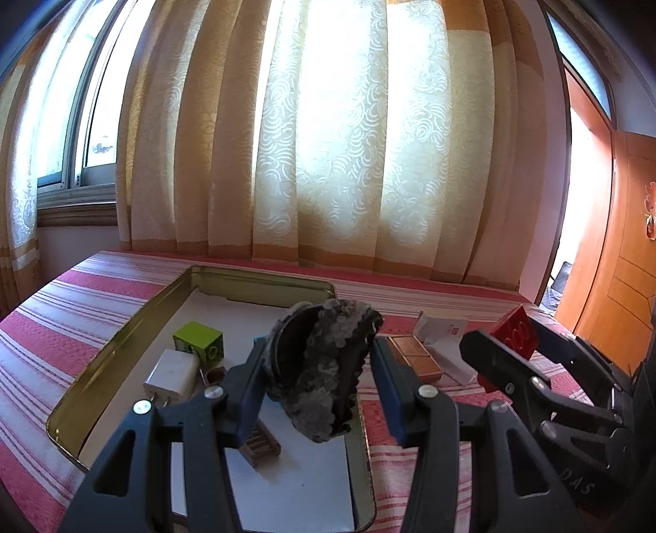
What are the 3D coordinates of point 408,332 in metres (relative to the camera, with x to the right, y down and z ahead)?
(0.126, 0.075, 0.340)

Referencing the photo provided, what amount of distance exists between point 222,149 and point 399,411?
1.529 ft

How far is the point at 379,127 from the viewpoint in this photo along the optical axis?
1.280ft

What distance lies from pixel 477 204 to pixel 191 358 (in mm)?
613

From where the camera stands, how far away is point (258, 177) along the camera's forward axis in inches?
16.39

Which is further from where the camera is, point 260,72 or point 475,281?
point 475,281

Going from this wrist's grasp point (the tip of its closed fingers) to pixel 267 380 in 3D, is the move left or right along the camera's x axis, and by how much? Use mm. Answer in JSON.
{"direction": "left", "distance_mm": 22}

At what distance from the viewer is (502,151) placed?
0.416 m

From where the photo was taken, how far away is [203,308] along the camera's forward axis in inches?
11.73

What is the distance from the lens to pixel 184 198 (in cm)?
41.6

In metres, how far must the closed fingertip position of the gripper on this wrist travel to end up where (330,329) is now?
0.022

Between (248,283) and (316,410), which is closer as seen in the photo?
(316,410)

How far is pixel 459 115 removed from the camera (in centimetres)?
42.1

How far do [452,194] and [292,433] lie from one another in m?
0.563

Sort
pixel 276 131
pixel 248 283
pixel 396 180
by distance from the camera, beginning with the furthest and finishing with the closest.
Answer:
pixel 396 180
pixel 276 131
pixel 248 283

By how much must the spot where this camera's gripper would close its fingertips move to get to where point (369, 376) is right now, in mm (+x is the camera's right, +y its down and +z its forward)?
(51, 66, 116)

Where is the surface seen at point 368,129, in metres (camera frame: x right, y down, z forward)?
(0.087, -0.275, 0.391)

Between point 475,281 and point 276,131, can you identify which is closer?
point 276,131

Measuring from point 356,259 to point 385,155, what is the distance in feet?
0.734

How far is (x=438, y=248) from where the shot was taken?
0.543 m

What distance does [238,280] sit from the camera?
32.6cm

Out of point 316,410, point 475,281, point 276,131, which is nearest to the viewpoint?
point 316,410

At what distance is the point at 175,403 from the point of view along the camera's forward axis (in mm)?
154

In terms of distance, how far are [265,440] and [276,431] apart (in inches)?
0.96

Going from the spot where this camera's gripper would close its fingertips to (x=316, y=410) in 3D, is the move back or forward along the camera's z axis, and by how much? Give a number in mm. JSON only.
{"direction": "back", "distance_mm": 37}

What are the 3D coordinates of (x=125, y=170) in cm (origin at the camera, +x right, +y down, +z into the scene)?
(-42.0, -23.7, 37.6)

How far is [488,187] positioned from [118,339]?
2.306 ft
